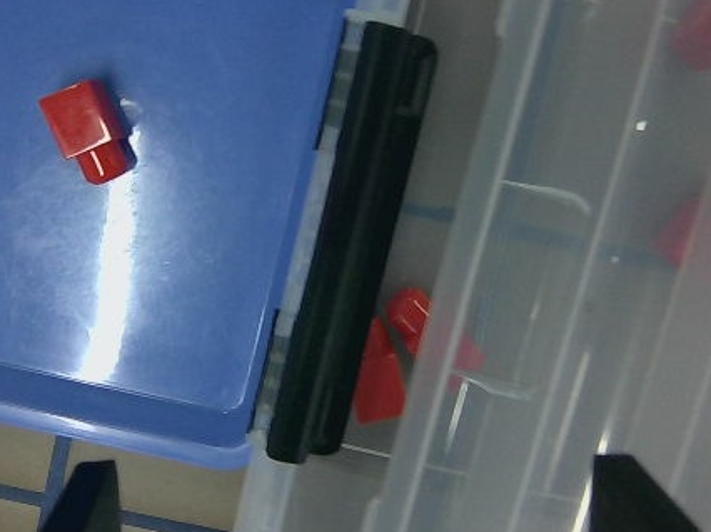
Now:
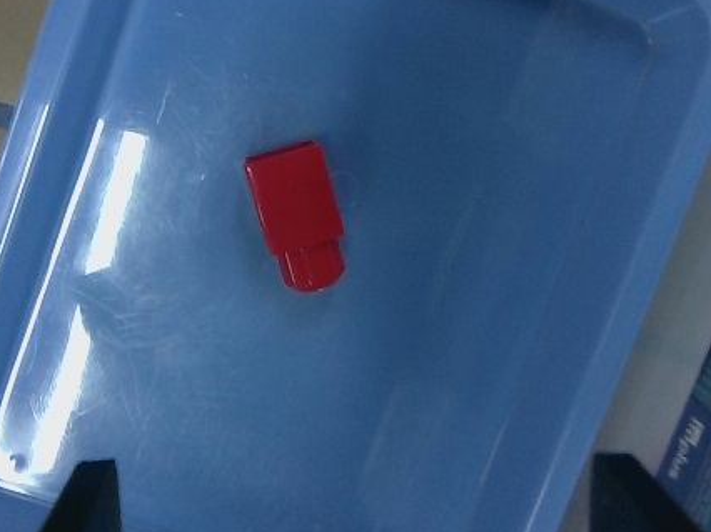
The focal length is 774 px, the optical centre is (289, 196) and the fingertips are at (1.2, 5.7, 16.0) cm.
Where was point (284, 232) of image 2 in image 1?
[75, 142]
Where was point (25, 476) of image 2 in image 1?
out of view
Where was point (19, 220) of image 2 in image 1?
out of view
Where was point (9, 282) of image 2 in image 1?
out of view
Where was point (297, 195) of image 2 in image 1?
[78, 117]
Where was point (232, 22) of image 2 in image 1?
[29, 6]
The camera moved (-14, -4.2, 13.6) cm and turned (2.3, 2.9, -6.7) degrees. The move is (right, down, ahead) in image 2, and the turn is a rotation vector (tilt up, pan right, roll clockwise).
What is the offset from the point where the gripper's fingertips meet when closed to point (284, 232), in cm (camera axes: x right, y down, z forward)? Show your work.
Same point in image 1: (75, 142)
Lens distortion: small
Corrected for the turn = (75, 142) rotated by (-2.3, -2.9, 6.7) degrees = (39, 145)
Shift in x = 39 - 284 = -245 px
Pixels from centre = 39 - 289 = -250 px
Depth = (focal length · move right - pixels from centre · move ahead) / shift = (774 · (-14) - (-250) · 13.6) / (-245) = (-10836 - (-3400)) / (-245) = -7436 / (-245) = 30.4 cm
Right of the camera = (x - centre x) · depth / focal length = (284 - 289) · 30.4 / 774 = -0.2 cm
Down from the camera = (y - centre y) · depth / focal length = (232 - 196) · 30.4 / 774 = 1.4 cm
From the fingertips = (right, down, depth) - fingertips = (-0.2, 1.4, 30.4) - (1.2, 5.7, 16.0) = (-1.4, -4.3, 14.4) cm
Would the fingertips close on that exact spot? no
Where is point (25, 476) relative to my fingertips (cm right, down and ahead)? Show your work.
Same point in image 1: out of view, so can't triangulate
Depth by eye ≈ 33.2 cm
Right of the camera = (x - centre x) · depth / focal length = (25 - 289) · 33.2 / 774 = -11.3 cm
Down from the camera = (y - centre y) · depth / focal length = (476 - 196) · 33.2 / 774 = 12.0 cm
From the fingertips = (right, down, depth) - fingertips = (-11.3, 12.0, 33.2) - (1.2, 5.7, 16.0) = (-12.5, 6.3, 17.2) cm
Would the fingertips close on that exact spot? no
